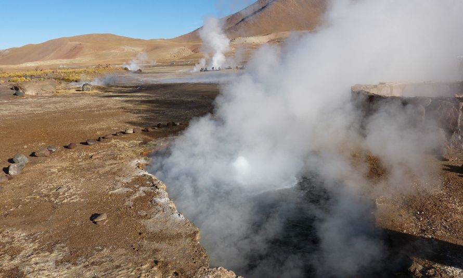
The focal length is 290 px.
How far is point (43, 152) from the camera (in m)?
6.223
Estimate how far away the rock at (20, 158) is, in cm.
561.5
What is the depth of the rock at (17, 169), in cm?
522.3
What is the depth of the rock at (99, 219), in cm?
370.5
